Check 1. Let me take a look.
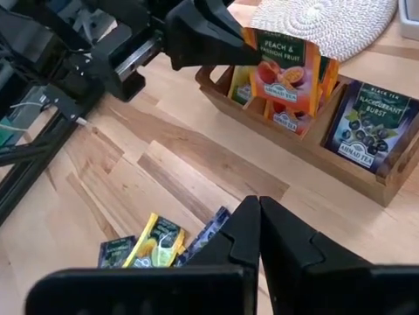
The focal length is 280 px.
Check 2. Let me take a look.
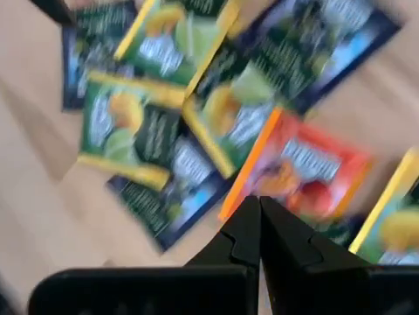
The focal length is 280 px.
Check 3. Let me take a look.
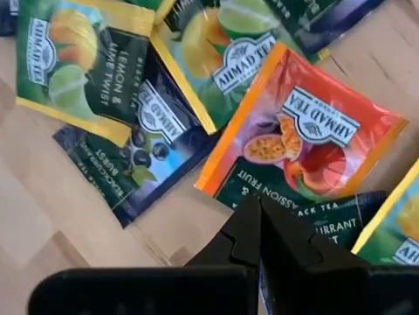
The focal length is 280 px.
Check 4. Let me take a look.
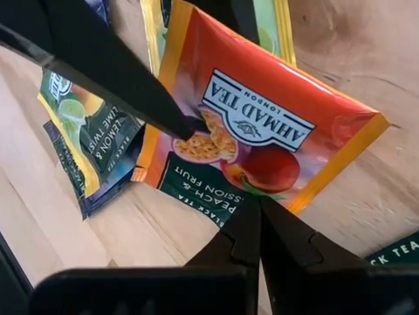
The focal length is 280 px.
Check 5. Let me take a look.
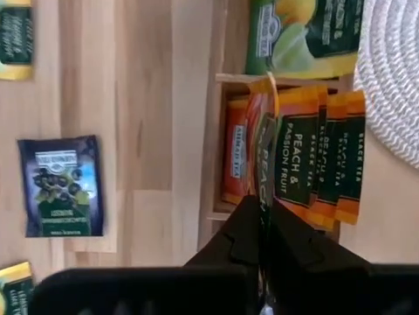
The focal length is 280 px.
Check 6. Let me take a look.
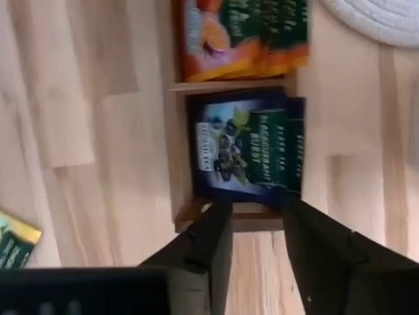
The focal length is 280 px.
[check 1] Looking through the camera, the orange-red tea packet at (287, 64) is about 9 inches away.
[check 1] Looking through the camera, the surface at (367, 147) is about 9 inches away.
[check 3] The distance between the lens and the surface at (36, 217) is 7 inches.
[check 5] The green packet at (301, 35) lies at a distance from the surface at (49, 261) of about 10 inches.
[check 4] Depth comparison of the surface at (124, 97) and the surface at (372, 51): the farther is the surface at (372, 51).
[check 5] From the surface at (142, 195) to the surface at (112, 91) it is 3 inches.
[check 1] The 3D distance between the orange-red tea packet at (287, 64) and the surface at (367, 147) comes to 4 inches.
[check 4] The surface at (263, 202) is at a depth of 4 inches.
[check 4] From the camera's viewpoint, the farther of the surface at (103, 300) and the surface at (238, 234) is the surface at (238, 234).
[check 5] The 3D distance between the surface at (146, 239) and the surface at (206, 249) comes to 6 inches.
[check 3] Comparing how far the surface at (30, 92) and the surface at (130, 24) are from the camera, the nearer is the surface at (130, 24).
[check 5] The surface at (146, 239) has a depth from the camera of 9 inches.
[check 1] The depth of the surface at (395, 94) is 8 inches.
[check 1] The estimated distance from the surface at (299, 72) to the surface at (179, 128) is 9 inches.
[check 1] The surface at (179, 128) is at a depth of 17 inches.
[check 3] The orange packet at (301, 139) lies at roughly 5 inches from the camera.
